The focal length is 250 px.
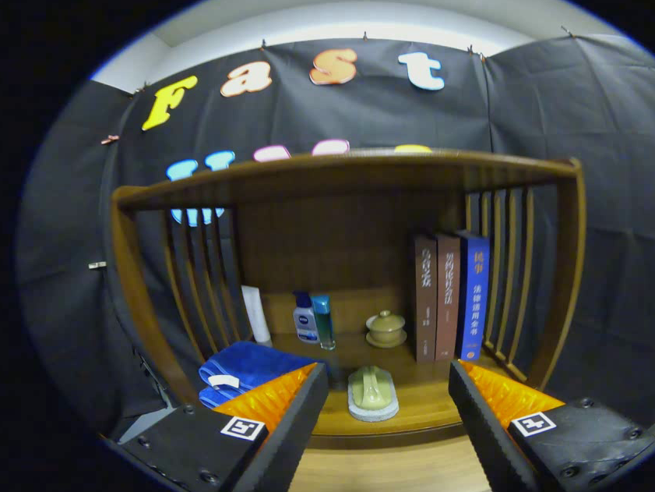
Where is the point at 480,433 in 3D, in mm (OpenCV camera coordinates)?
(54, 85, 59)

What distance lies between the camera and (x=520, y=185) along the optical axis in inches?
11.24

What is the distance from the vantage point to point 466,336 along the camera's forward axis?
374 mm

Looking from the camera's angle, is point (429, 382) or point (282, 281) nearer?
point (429, 382)

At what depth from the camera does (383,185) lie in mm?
391

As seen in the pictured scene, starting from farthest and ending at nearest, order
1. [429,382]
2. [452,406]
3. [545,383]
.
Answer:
[429,382]
[452,406]
[545,383]

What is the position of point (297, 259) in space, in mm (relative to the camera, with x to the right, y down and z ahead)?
(-68, 33, 576)

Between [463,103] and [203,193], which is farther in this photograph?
[463,103]

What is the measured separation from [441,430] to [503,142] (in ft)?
3.62

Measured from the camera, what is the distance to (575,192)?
0.17m

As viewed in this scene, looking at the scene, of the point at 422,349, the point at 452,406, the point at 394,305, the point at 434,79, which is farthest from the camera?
the point at 434,79

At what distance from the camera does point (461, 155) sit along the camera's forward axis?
0.19 m

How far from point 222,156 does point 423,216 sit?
791mm

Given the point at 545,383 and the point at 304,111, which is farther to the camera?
the point at 304,111

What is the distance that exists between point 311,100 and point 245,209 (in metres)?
0.61

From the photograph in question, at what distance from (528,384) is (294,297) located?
520 mm

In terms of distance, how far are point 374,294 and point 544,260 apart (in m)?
0.64

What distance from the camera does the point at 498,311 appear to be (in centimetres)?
37.1

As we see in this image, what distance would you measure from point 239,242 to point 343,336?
0.35 meters

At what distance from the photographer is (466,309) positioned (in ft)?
1.21

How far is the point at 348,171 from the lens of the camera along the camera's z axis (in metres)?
0.25

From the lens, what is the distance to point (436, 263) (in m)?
0.38

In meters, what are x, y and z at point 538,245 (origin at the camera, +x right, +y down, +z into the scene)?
(0.722, -0.018, 0.664)
